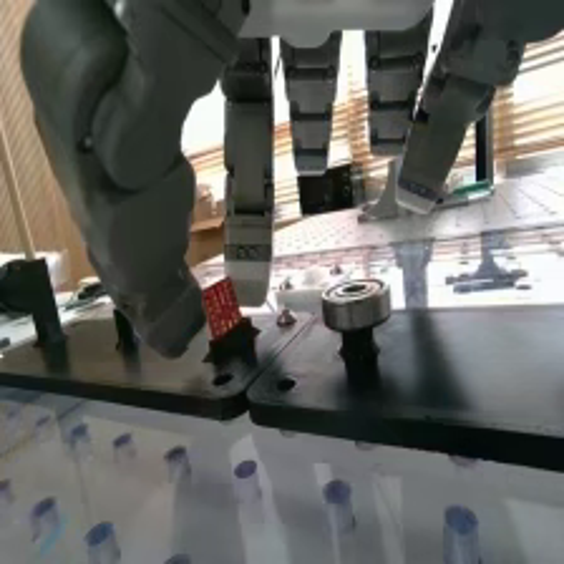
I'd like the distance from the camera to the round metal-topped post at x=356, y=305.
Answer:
0.112 meters
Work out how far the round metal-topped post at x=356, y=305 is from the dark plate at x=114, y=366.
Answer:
0.114 meters
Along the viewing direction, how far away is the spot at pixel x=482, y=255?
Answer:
0.225 meters
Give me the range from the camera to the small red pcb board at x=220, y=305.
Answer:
0.149 meters
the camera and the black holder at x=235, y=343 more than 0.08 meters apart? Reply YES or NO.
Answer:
YES
